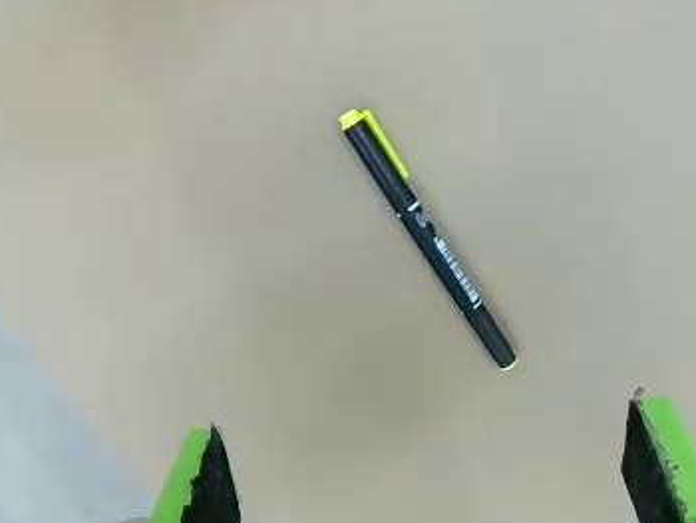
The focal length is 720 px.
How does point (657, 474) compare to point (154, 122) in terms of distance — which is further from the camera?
point (154, 122)

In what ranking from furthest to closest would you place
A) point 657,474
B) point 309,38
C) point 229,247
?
point 229,247 → point 309,38 → point 657,474

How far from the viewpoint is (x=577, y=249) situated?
0.30 metres

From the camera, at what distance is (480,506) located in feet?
1.13

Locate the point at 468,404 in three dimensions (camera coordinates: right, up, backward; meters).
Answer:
(0.056, -0.067, -0.330)

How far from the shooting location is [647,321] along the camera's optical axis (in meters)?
0.31

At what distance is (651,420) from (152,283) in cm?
25.7

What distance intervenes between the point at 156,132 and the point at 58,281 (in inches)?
3.63

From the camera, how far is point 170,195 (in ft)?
1.05

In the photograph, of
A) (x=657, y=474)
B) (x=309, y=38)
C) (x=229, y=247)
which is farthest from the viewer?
(x=229, y=247)

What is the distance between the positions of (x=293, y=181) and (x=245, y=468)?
0.15m

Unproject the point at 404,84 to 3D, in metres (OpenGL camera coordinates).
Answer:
(0.023, 0.074, -0.294)

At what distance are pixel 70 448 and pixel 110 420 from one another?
118.9 cm

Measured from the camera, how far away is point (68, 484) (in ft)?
4.70

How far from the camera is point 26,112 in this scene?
1.038 ft

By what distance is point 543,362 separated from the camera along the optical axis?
1.052ft

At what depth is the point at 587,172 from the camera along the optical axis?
29.5 centimetres

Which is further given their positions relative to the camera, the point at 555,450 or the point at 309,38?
the point at 555,450

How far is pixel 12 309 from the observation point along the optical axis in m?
0.34

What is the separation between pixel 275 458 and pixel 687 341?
0.21 meters

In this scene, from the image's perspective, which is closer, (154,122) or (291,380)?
(154,122)

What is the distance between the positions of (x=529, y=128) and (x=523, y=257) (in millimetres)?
57

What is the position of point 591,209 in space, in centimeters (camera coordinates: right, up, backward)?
(10.5, 2.2, -29.9)
